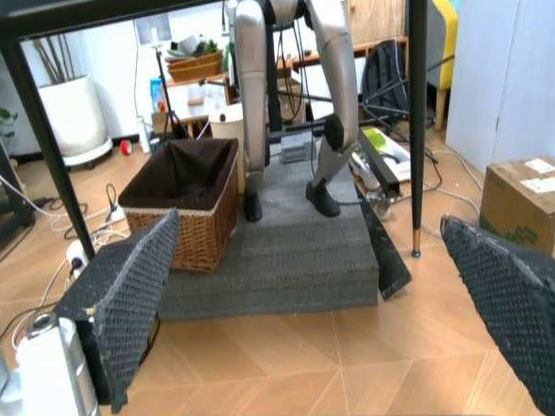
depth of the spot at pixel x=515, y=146 Approx. 128.7 cm.
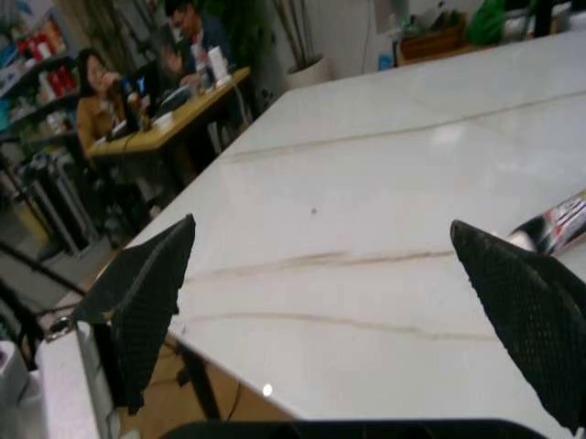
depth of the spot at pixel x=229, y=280 Approx. 46.9 cm.
